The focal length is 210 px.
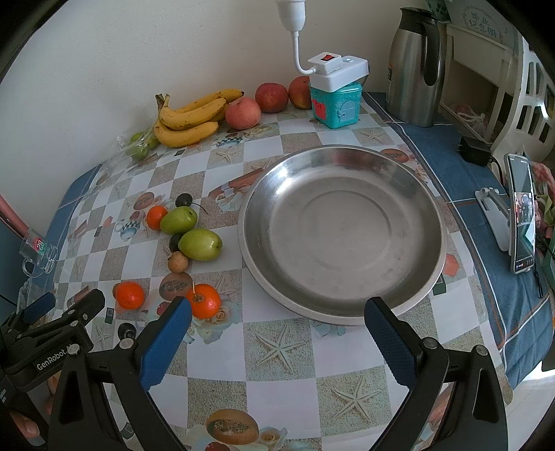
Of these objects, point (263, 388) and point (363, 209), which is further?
point (363, 209)

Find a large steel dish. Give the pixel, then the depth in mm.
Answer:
(342, 231), 240 mm

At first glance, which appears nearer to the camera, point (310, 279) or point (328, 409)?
point (328, 409)

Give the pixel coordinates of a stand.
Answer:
[496, 220]

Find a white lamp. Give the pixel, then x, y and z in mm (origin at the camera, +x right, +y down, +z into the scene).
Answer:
[334,74], at (89, -251, 246)

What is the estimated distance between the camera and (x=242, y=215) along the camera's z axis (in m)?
0.233

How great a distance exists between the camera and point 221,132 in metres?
0.408

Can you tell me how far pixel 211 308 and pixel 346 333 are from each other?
133mm

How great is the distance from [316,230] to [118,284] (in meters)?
0.277

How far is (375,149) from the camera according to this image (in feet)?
0.997

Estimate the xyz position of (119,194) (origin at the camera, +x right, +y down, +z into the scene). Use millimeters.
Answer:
(-346, -96, 368)

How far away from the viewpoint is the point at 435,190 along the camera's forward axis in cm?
24.4

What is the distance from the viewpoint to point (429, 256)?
184 mm

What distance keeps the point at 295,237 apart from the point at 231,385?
6.99 inches

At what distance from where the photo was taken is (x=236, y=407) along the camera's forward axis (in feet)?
0.509

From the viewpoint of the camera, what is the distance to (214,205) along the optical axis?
294 millimetres

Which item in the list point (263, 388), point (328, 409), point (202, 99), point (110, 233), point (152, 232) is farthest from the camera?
point (202, 99)

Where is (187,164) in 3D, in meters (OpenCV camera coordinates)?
(-0.166, -0.139, 0.357)

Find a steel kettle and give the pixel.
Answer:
[416,66]

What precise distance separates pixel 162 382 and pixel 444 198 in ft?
1.432

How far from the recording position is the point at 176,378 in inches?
6.98
